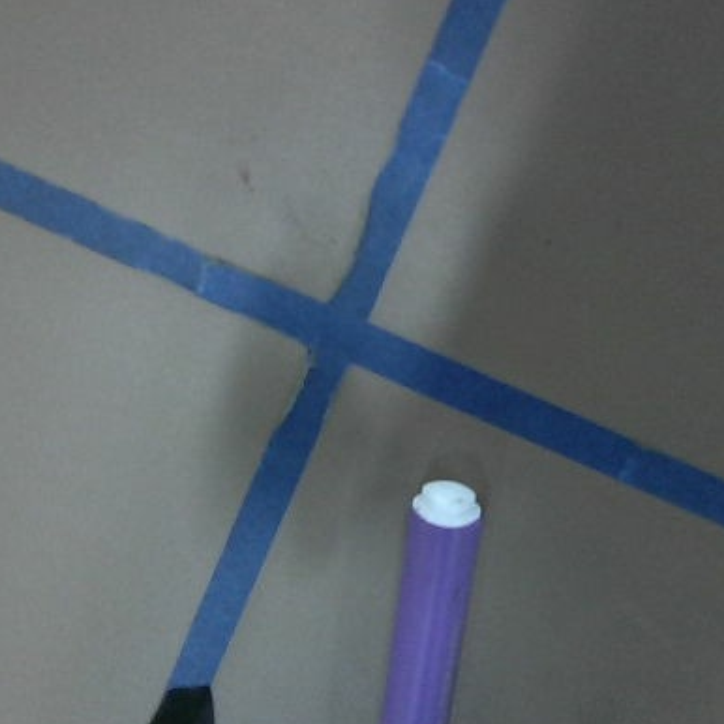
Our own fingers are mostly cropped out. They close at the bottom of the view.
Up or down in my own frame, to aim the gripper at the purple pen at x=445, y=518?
Up
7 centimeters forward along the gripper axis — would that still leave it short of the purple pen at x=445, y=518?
No
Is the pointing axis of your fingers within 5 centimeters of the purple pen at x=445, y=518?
Yes
